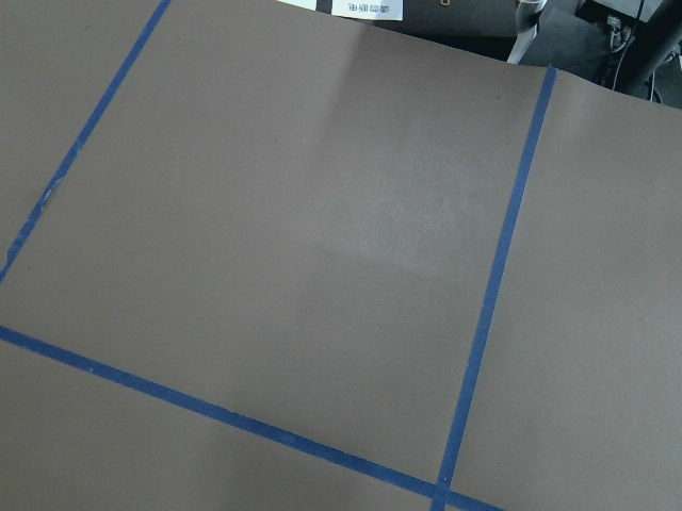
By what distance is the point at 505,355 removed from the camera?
0.399 meters

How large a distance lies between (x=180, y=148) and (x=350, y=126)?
16.0 cm

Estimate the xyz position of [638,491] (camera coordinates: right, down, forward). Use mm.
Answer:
(222, 178, 366)

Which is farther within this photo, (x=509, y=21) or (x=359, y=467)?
(x=509, y=21)

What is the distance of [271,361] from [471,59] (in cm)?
35.2

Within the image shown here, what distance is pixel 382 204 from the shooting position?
1.450ft

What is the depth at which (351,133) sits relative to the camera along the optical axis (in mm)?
466

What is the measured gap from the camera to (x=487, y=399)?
387mm

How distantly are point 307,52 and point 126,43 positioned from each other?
0.185 m

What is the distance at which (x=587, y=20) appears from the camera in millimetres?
587

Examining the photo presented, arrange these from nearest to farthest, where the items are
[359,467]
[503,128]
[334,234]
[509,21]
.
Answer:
[359,467], [334,234], [503,128], [509,21]

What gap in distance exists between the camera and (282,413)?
384mm

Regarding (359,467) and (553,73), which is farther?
(553,73)

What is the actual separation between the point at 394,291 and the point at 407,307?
17 millimetres

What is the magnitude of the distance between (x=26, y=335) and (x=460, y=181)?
394 mm

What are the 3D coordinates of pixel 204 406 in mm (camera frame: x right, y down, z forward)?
(-108, 119, 386)

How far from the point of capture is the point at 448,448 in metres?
0.376

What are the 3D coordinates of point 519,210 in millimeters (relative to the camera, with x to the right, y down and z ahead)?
(158, -39, 440)

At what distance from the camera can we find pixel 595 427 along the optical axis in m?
0.381

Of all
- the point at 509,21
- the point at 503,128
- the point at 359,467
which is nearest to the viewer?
the point at 359,467

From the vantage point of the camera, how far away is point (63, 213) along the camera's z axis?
0.439 meters

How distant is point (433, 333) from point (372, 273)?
7.1 centimetres
